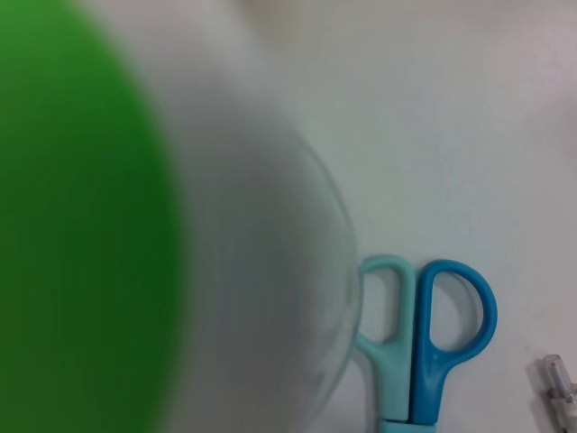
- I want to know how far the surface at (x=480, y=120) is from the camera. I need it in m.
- 0.203 m, roughly.
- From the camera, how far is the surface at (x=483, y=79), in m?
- I'd estimate 0.205 m.
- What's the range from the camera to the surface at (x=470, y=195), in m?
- Roughly 0.201 m from the viewpoint.
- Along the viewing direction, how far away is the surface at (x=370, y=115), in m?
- 0.202 m or so.
